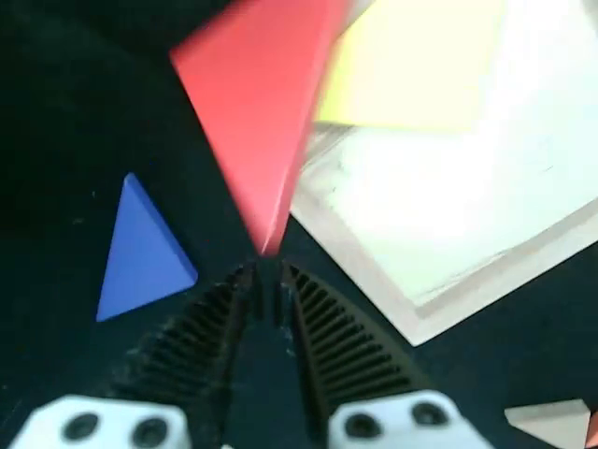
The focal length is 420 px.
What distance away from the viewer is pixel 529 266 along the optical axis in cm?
16.7

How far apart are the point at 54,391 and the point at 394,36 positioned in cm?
20.8

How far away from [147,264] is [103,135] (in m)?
0.050

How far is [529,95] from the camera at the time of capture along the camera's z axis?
14.0cm

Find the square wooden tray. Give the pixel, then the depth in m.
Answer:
(424, 317), 0.178 m

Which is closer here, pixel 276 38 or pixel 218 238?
pixel 276 38

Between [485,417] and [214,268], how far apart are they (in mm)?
146

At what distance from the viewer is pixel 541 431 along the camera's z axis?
19.6 cm

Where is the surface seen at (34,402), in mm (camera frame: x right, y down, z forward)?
(-123, 87, 201)

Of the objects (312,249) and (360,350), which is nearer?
(360,350)

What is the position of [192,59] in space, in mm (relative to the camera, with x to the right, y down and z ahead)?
(-32, -50, 134)

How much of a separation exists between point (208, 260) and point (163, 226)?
0.071ft

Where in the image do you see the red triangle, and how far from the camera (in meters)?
(257, 103), 0.133 meters

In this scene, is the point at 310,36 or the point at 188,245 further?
the point at 188,245

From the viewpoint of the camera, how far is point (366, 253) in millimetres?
165

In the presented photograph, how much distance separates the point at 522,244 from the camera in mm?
164

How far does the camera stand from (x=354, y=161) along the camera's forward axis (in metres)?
0.149

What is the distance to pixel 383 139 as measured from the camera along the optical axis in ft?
0.480

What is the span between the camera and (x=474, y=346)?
0.602ft
